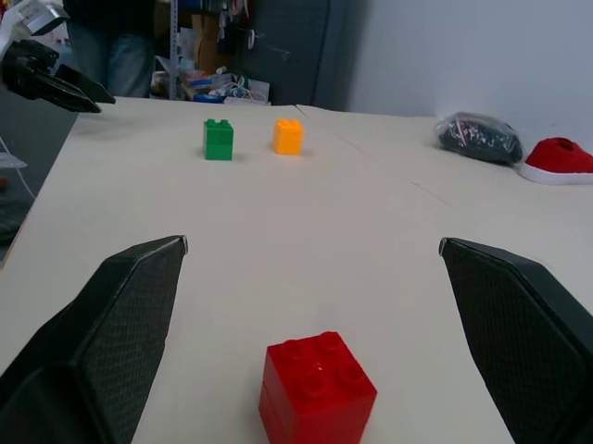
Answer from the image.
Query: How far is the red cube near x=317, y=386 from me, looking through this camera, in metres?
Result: 0.126
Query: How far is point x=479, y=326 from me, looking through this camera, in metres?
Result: 0.081
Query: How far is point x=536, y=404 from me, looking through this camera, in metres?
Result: 0.064
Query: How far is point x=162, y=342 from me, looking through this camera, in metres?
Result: 0.084
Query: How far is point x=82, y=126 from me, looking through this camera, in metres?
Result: 0.477
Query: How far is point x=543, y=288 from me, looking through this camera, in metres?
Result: 0.067
